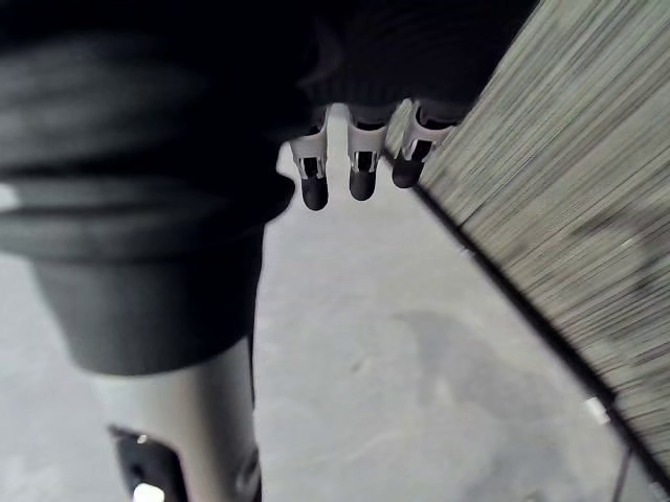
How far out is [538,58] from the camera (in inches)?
23.18

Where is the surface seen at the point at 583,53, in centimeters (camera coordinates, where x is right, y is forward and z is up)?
(44.2, 53.7, 36.1)

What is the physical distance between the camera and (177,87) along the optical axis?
0.043 m

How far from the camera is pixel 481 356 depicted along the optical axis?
0.563 meters

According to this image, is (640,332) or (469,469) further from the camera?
(640,332)

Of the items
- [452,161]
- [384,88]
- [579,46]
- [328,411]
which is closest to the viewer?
[384,88]

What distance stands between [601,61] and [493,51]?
0.679m

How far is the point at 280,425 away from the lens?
1.159 ft

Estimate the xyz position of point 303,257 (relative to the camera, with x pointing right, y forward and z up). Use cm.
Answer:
(-4.0, 53.5, 0.9)

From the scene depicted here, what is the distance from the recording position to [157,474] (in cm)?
6.5

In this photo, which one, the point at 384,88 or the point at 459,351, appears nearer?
the point at 384,88

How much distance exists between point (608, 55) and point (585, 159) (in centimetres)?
16.6

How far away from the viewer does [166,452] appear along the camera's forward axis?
6.5cm

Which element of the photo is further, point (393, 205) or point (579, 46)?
point (393, 205)

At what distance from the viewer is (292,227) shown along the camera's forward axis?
0.574 meters

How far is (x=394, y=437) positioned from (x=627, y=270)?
0.503m

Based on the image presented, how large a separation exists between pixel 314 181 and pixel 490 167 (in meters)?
0.666

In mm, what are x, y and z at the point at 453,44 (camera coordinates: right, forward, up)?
(27, 68, 47)

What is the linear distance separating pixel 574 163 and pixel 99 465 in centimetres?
80.3

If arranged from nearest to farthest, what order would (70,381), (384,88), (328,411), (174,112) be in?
(174,112) → (384,88) → (70,381) → (328,411)

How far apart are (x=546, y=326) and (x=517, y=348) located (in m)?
0.100

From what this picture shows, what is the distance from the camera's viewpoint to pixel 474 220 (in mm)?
742

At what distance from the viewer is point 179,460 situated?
6.7 centimetres
